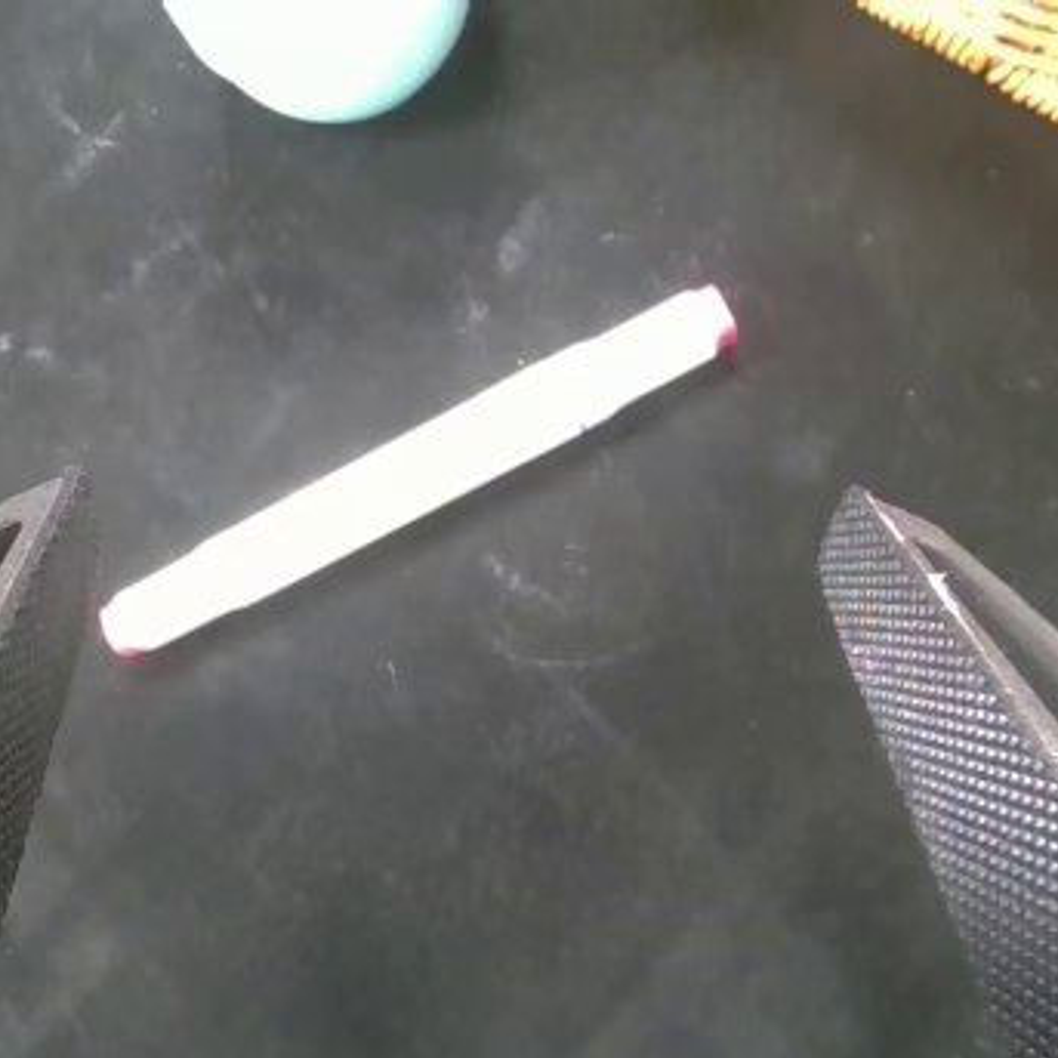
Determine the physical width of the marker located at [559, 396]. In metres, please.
About 0.017 metres, judging by the image.
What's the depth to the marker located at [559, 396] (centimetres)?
About 21.5 centimetres from the camera.
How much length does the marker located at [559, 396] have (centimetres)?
Looks like 15.4 centimetres.
